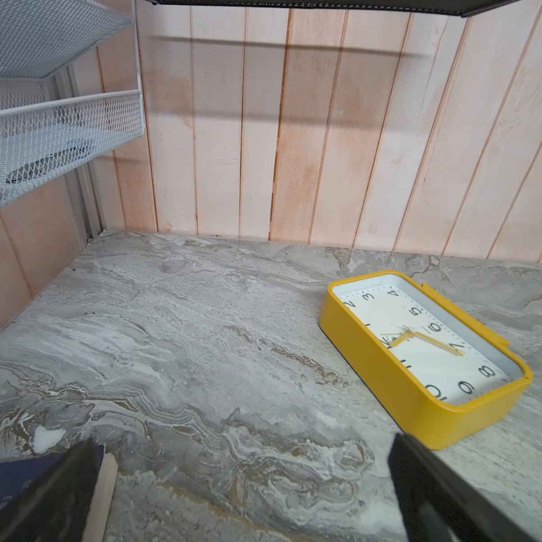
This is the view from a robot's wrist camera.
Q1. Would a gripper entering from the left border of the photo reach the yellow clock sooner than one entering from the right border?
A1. no

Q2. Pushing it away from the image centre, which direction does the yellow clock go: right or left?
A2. right

